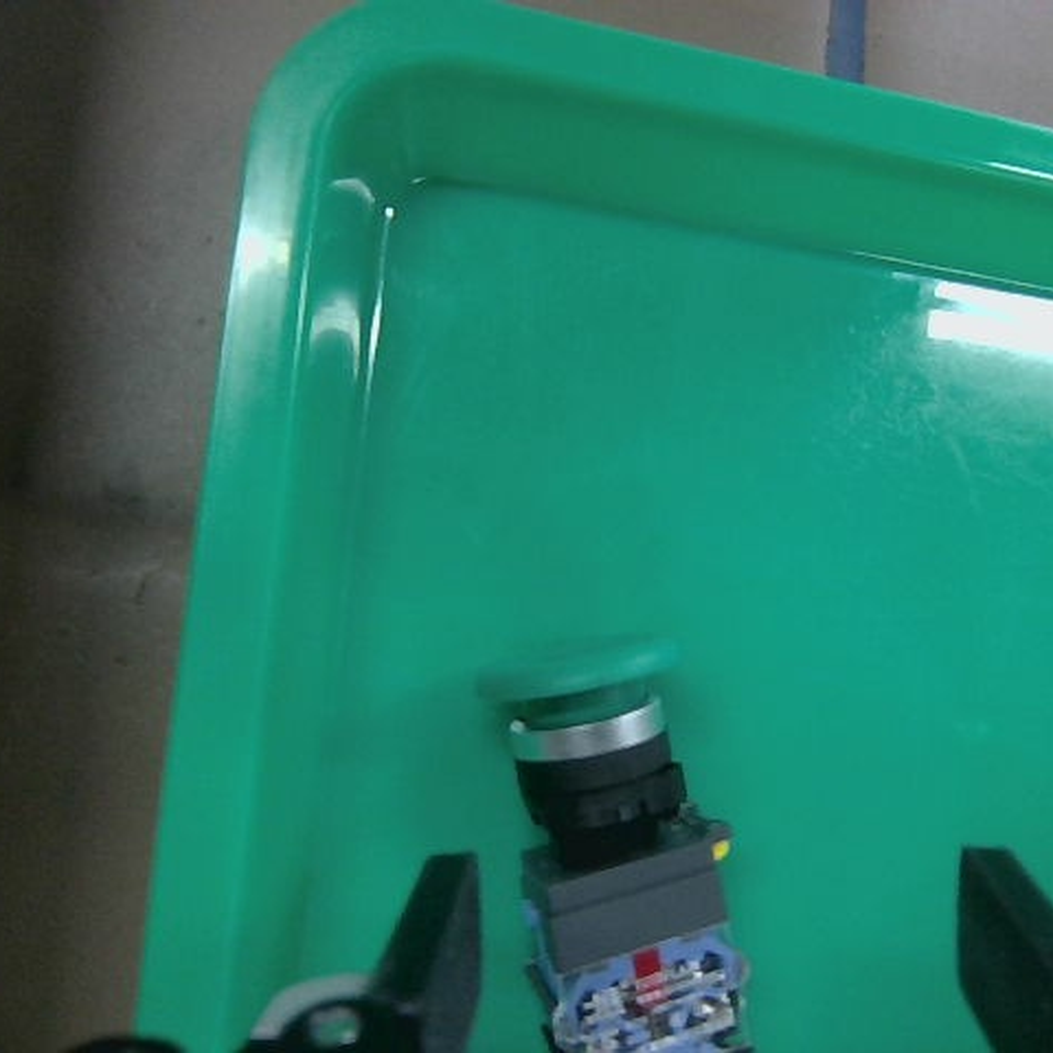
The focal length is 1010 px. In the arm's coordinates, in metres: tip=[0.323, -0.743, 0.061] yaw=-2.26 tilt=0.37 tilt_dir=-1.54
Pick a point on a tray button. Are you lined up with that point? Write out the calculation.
Tray button: at (604, 823)
Spot straight below the gripper: (665, 869)
Error right in the image ~ -0.011 m
Error up in the image ~ 0.008 m
Image right, in the arm's axes = (cos(yaw), sin(yaw)) = (cos(-2.26), sin(-2.26)) = (-0.636, -0.772)
Image up, in the arm's axes = (-sin(yaw), cos(yaw)) = (0.772, -0.636)
Move = error right * image right + error up * image up = -0.011 * (-0.636, -0.772) + 0.008 * (0.772, -0.636) = (0.013, 0.003) m
Goal = tip + move = (0.323, -0.743) + (0.013, 0.003) = (0.336, -0.740) m
Length of the move = sqrt(0.013**2 + 0.003**2) = 0.013 m
Lined up (within 0.02 m)? 0.013 < 0.02, so yes
